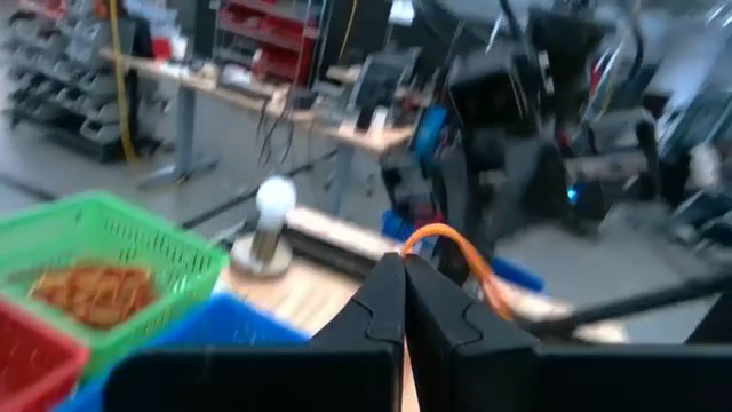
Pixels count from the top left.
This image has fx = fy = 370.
So how far away from us is the point at (220,163) in this picture?

Its depth is about 3.06 meters.

distance camera the point at (41,302)

It's about 0.26 meters away.

I want to know how far the point at (101,256) is from the camera.

Depth: 0.33 meters.

Which of these two is further from the camera: the point at (261,41), the point at (303,280)?

The point at (261,41) is further.

